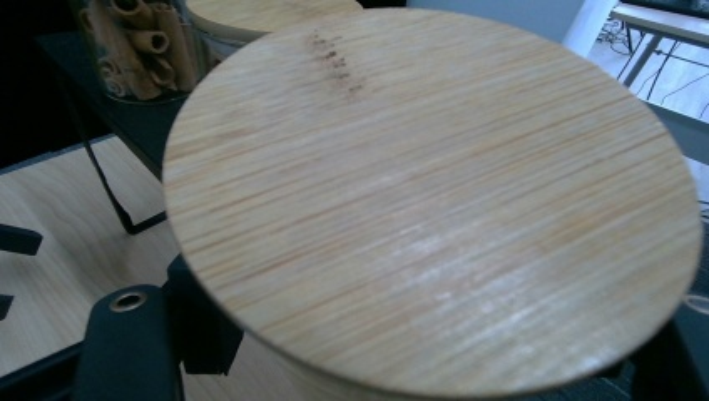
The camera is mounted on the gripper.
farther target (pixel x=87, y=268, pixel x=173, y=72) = Pixel x=87, y=268.
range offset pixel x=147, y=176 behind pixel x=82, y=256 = 9.0cm.
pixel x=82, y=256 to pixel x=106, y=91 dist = 23.0cm.
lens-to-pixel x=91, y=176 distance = 45.9cm.
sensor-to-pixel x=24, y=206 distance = 41.5cm.
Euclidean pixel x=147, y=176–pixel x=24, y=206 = 13.1cm.
